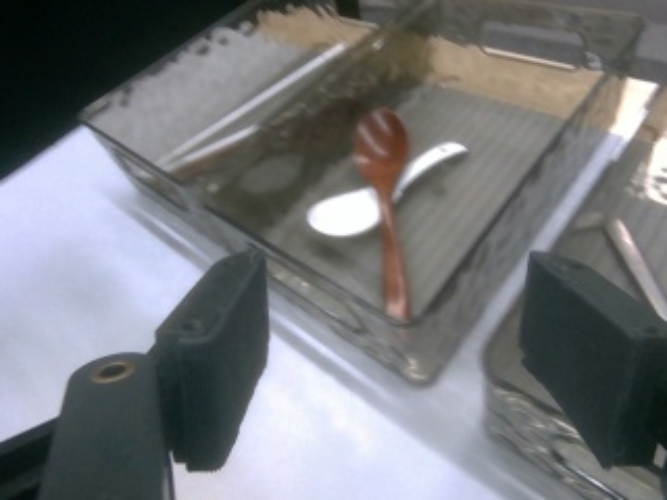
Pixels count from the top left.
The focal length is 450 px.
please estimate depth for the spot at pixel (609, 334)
Roughly 7.2 cm.
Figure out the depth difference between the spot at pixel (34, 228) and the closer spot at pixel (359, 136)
Roughly 8.7 cm.
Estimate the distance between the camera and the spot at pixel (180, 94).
Roughly 41.0 cm.
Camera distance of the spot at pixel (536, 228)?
Roughly 27.4 cm.
